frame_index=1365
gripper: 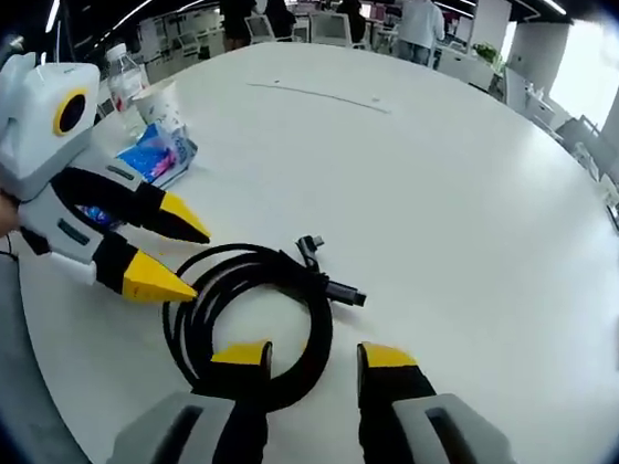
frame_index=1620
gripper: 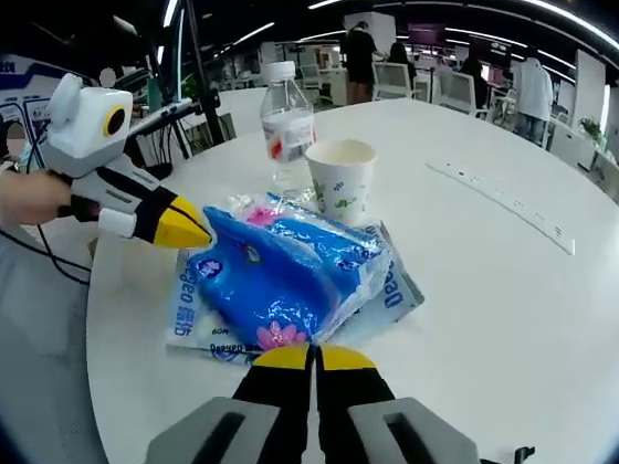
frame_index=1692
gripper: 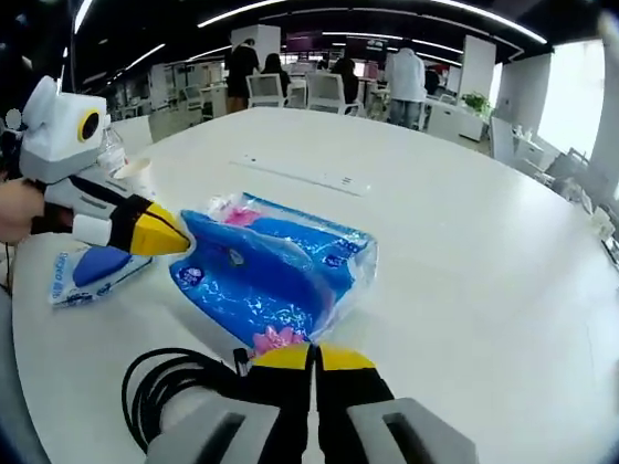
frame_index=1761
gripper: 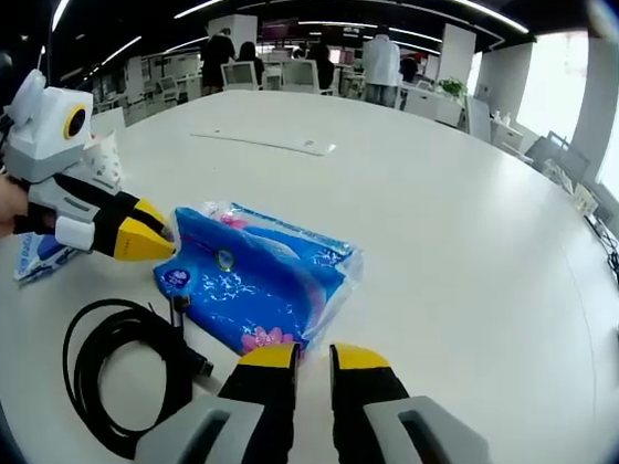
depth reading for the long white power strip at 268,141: 37.0cm
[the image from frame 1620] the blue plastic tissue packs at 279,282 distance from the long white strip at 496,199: 33.9cm
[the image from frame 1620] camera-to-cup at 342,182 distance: 21.3cm
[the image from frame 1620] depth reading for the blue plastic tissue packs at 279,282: 14.8cm
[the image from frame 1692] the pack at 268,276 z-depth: 14.2cm
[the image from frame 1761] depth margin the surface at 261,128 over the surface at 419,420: 38.8cm
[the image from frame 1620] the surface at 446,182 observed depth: 31.1cm
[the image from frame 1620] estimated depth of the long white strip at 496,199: 26.9cm
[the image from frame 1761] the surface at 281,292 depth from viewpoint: 14.1cm
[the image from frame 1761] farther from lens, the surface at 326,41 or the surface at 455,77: the surface at 455,77
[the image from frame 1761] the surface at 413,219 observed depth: 23.2cm
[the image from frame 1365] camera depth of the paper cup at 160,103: 23.2cm
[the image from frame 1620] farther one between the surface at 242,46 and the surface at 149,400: the surface at 242,46
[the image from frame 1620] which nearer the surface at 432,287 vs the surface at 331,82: the surface at 432,287
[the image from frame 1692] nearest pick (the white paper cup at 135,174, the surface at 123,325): the surface at 123,325
